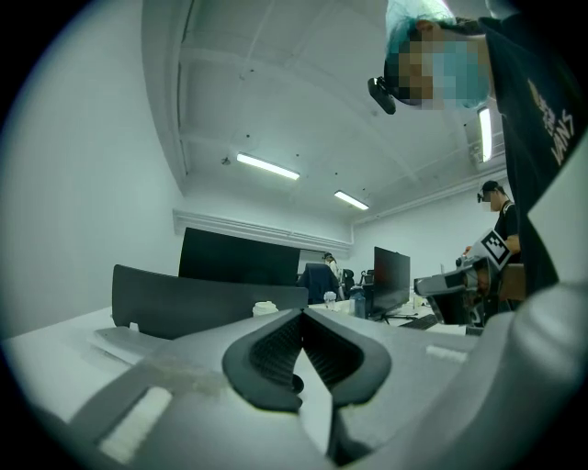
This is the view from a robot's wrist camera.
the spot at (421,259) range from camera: 8 feet
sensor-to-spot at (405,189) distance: 10 feet
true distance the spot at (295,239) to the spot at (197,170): 10 feet
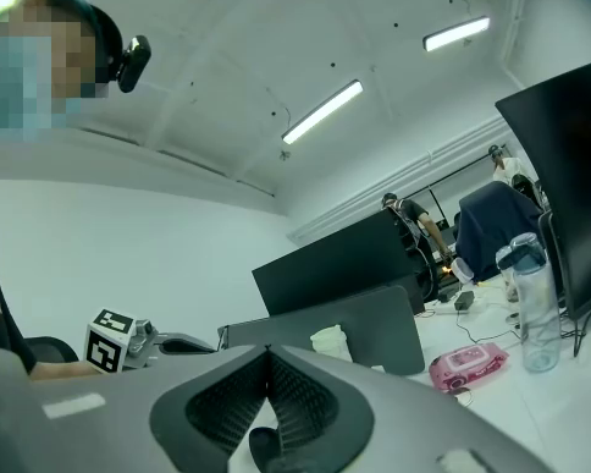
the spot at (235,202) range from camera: 9 feet
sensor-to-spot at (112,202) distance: 4 feet
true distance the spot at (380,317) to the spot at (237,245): 7 feet
